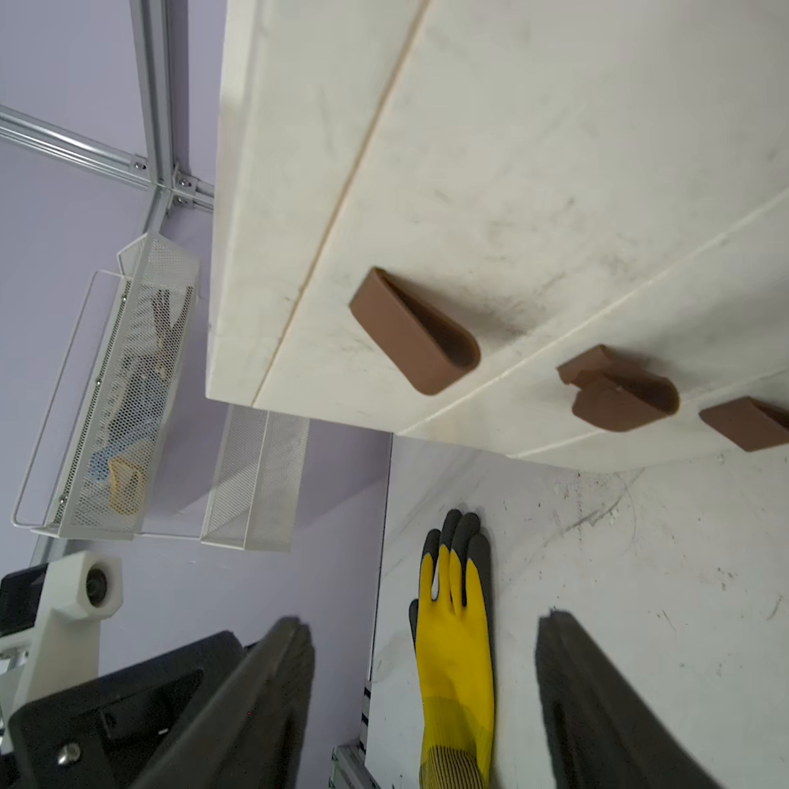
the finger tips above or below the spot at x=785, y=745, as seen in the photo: above
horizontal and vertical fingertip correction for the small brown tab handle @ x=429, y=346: right: 0 centimetres / up: 4 centimetres
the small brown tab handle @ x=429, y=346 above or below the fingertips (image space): above
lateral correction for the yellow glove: right
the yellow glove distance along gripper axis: 22 centimetres
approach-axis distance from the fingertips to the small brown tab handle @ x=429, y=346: 5 centimetres
